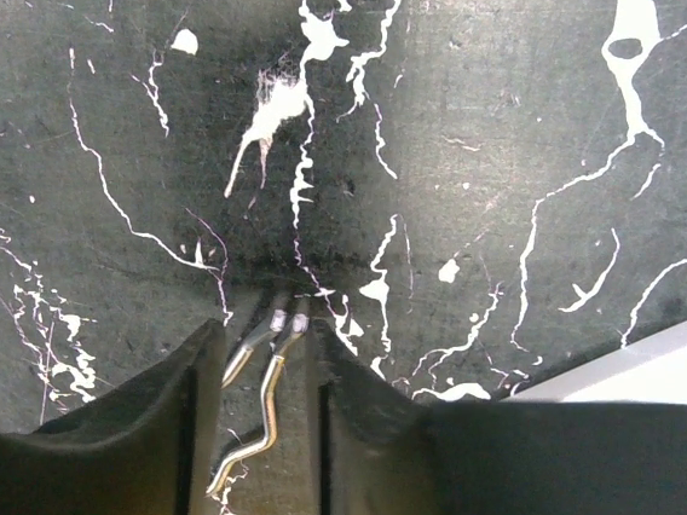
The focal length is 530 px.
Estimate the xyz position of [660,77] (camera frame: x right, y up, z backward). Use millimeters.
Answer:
(70, 40, -124)

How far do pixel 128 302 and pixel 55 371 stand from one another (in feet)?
0.149

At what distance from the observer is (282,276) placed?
15.1 centimetres

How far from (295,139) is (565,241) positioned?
0.250ft

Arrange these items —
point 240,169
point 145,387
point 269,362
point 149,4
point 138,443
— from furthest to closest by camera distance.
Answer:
1. point 269,362
2. point 240,169
3. point 149,4
4. point 145,387
5. point 138,443

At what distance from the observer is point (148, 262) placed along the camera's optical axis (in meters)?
0.149

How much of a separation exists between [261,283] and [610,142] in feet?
0.316

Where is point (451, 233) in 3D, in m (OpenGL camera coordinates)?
(0.028, 0.006, -0.144)

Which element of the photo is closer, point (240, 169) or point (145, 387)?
point (145, 387)

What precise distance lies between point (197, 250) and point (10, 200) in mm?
55

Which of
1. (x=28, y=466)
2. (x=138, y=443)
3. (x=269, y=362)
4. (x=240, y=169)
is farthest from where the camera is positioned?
(x=269, y=362)

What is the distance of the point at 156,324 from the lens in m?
0.161

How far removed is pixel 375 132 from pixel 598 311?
8.4 centimetres

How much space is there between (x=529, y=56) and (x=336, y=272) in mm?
71

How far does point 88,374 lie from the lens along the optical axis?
17.2 centimetres

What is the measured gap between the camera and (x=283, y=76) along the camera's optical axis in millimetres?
122

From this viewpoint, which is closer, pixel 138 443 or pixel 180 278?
pixel 138 443

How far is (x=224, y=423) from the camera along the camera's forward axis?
0.184 m

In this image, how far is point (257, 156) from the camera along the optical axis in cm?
13.3

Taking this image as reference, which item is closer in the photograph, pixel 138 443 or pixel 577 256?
pixel 138 443

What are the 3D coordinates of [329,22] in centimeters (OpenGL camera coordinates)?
(-0.3, 5.2, -11.7)

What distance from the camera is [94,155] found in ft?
0.433

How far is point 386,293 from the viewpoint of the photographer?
0.154 metres
